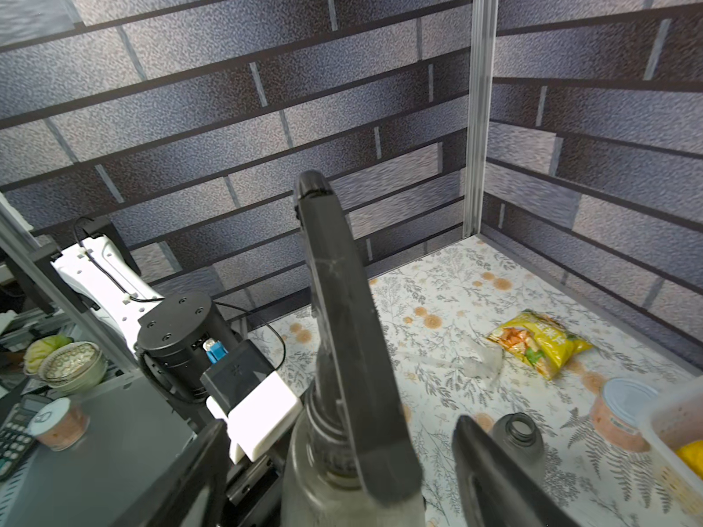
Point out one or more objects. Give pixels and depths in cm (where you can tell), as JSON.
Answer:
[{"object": "clear nozzle", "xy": [474, 361]}, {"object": "spray bottle", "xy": [323, 492]}, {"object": "tin can", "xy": [620, 409], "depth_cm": 42.9}, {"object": "black spray nozzle", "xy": [338, 296], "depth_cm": 7.8}]

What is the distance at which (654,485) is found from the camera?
1.343ft

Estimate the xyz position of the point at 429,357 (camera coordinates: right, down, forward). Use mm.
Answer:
(160, 180, 614)

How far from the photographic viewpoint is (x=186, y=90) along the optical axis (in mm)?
525

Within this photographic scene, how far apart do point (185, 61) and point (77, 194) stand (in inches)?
12.13

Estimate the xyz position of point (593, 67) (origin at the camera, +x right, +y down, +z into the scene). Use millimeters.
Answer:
(416, -315, 530)

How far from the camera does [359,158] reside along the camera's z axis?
71.5 centimetres

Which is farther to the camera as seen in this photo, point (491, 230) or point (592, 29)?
point (491, 230)

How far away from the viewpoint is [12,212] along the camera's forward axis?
510mm

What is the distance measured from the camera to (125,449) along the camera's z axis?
22.14 inches

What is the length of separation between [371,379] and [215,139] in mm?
631

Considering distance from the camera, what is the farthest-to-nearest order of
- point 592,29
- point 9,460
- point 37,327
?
point 37,327 → point 9,460 → point 592,29

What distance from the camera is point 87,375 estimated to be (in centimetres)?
67.0

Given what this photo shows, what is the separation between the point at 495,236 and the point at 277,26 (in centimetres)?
73.8

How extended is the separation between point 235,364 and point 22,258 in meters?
0.674

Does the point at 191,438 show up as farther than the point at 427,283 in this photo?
No

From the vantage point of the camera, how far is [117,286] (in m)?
0.328

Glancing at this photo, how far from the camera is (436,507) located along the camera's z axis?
0.424 m
